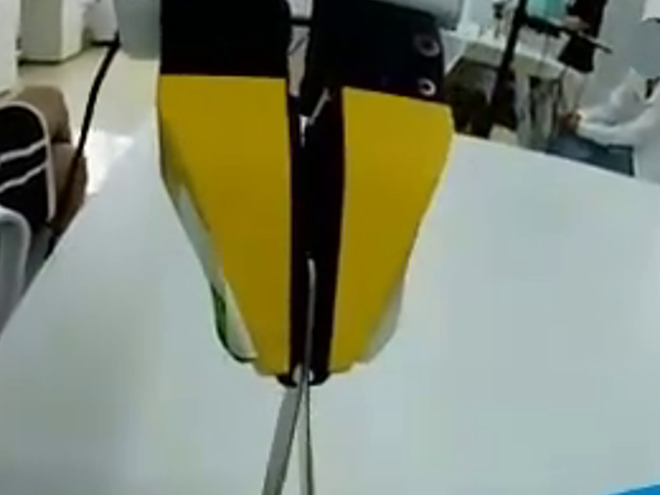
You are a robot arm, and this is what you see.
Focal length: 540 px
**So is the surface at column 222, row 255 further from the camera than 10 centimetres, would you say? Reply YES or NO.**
NO

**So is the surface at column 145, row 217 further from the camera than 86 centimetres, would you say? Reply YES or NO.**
NO

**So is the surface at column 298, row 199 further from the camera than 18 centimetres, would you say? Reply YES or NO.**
NO

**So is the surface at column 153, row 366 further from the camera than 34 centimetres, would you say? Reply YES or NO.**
NO

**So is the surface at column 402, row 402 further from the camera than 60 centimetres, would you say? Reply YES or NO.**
NO

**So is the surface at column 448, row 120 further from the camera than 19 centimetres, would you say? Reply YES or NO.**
NO

